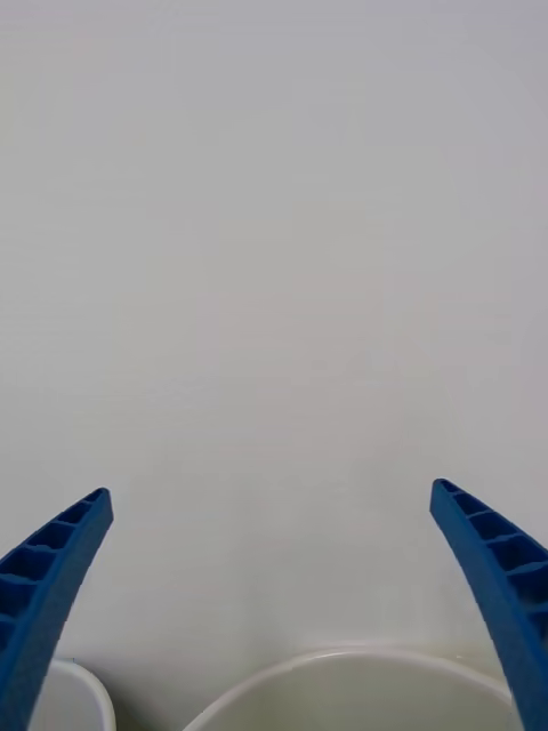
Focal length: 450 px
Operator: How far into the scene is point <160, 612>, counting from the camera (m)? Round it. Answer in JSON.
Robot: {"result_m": 0.25}
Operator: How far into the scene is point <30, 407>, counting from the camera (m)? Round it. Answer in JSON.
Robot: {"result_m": 0.25}
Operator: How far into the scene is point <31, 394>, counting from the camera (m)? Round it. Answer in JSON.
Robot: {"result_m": 0.25}
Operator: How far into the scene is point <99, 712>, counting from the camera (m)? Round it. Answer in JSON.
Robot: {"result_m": 0.25}
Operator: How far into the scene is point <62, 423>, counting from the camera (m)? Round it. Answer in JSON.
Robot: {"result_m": 0.25}
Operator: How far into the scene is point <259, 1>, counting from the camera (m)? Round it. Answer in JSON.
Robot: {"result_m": 0.20}
